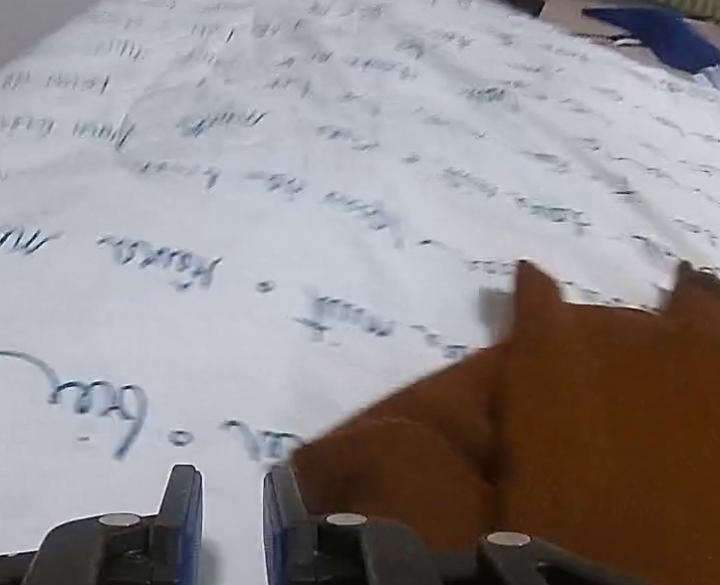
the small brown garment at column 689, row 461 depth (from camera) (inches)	10.4
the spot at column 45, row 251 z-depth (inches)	9.5
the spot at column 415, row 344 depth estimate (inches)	10.8
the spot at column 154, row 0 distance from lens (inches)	22.4
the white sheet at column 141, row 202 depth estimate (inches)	10.9
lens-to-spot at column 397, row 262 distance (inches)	12.2
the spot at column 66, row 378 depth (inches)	7.9
